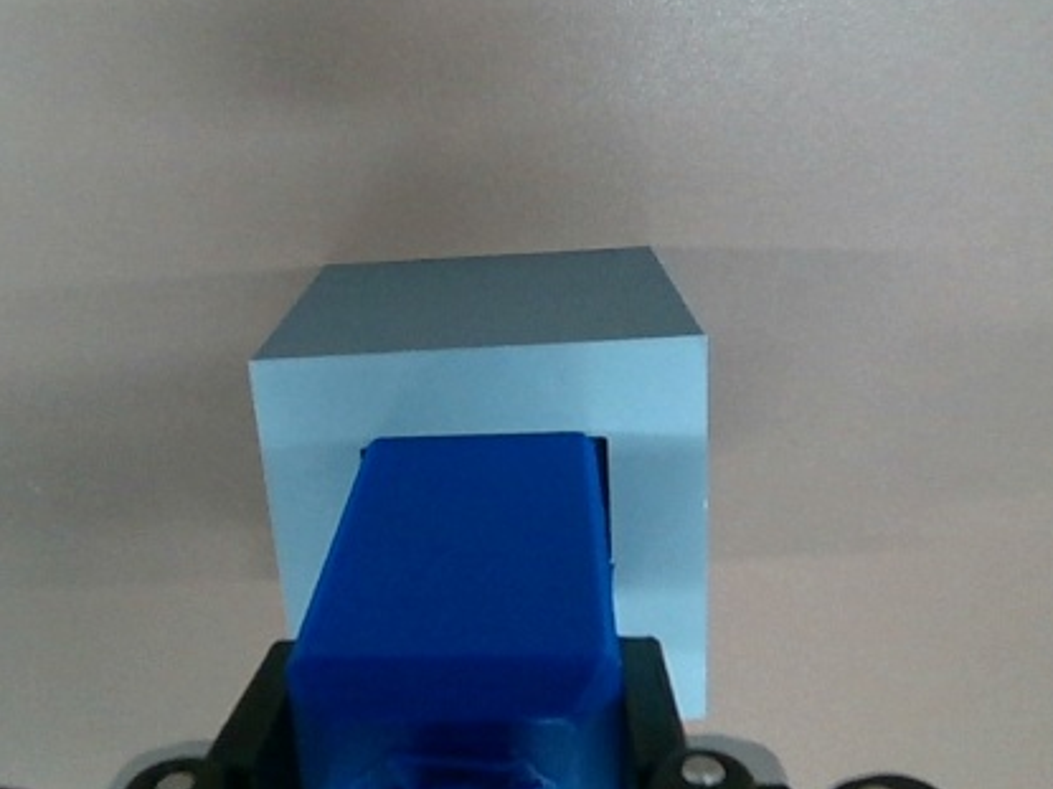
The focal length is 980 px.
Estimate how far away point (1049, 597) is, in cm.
30.1
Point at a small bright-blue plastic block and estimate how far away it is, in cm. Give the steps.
Position in the image: (452, 678)
Edge pixels: (290, 687), (620, 680)
Size in the image = √((620 − 290)² + (687 − 680)²) = 330 px
Real size ≈ 4.4 cm
Distance from the camera = focal length × real size ÷ size in the image = 980 × 4.4 ÷ 330 = 13.1 cm
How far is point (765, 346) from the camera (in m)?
0.28
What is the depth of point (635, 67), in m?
0.26
